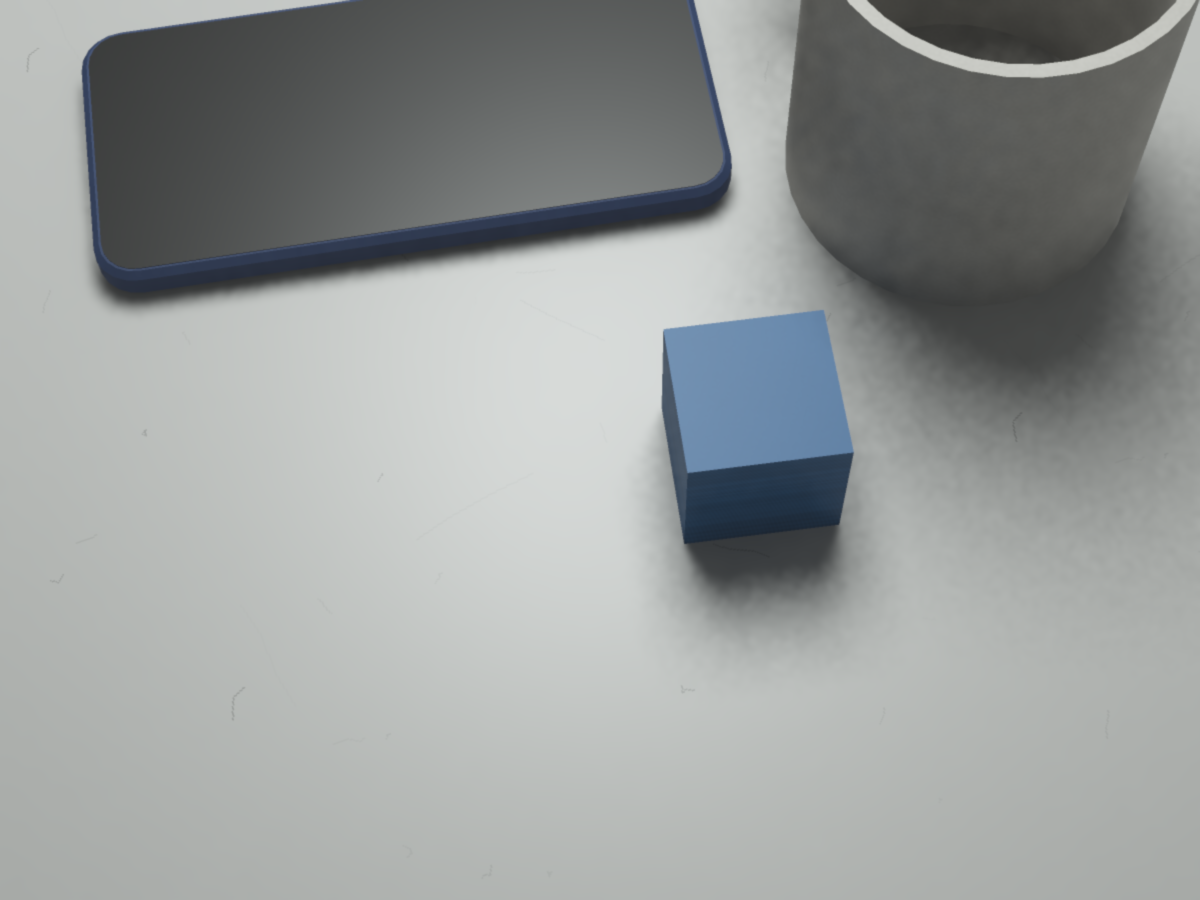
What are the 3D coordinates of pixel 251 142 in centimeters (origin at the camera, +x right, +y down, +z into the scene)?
(-7.8, -6.9, 47.0)

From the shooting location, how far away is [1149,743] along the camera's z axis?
41.1 centimetres

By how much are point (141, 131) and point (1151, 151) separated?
22.8cm

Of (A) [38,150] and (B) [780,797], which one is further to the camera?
(A) [38,150]

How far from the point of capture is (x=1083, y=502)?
1.428 feet

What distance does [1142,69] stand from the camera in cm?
39.6

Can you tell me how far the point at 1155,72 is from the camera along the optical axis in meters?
0.402

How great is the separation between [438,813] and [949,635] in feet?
0.353

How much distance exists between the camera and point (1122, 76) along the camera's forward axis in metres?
0.393

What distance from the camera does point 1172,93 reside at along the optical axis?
483 millimetres

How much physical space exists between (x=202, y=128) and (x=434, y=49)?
56 mm

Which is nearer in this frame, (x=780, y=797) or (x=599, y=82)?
(x=780, y=797)

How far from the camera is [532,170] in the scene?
46.6cm

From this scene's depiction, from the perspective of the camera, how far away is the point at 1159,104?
1.394 ft

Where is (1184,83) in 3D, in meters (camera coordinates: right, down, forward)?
(0.135, -0.084, 0.484)

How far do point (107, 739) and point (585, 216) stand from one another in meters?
0.151

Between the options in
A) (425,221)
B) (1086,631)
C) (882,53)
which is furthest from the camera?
(425,221)
